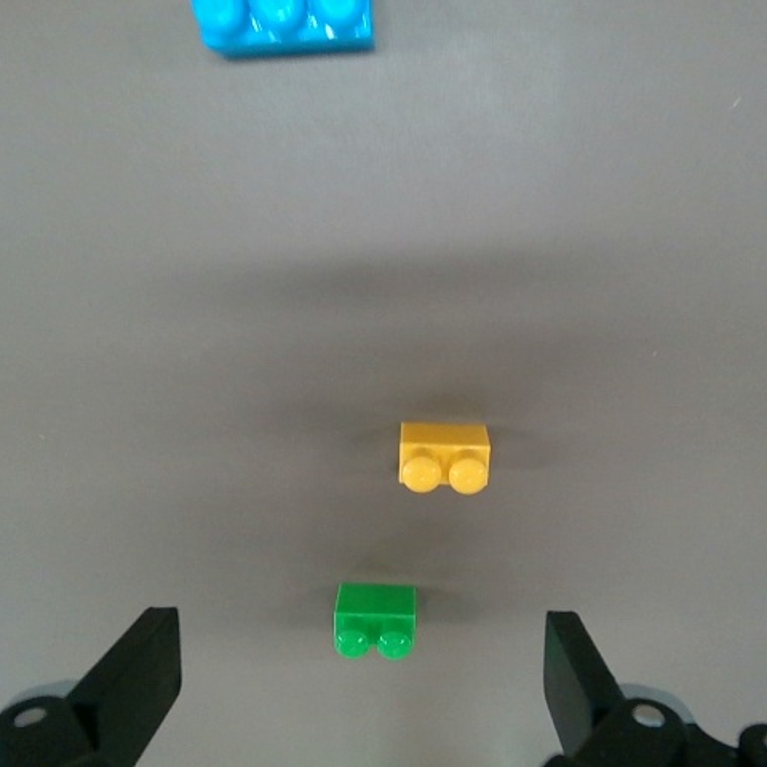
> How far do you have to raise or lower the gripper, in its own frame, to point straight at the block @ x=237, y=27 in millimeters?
241 millimeters up.
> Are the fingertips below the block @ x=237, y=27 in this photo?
Yes.
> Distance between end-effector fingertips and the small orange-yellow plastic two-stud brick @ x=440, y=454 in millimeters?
263 millimeters.
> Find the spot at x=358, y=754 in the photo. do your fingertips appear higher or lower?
Higher.
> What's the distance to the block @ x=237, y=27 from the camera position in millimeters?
329 millimeters.
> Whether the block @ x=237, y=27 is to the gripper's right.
No.
